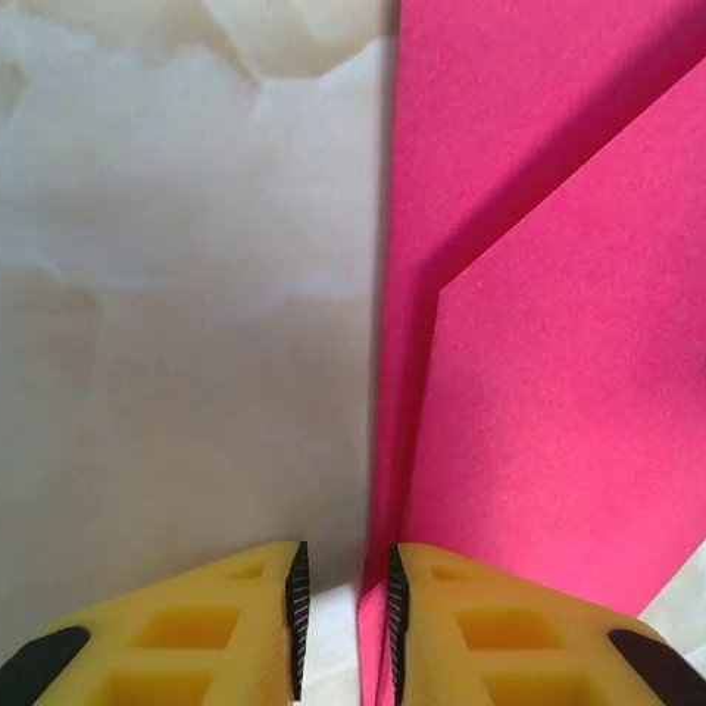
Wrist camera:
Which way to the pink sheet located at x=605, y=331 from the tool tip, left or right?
right
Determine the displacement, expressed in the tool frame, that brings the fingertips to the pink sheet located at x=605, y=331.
right: 4.4cm, up: 3.3cm, forward: 2.2cm
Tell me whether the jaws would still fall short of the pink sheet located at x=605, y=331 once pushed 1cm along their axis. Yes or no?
yes
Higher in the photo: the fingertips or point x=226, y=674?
the fingertips
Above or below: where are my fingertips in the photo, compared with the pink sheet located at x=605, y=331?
below
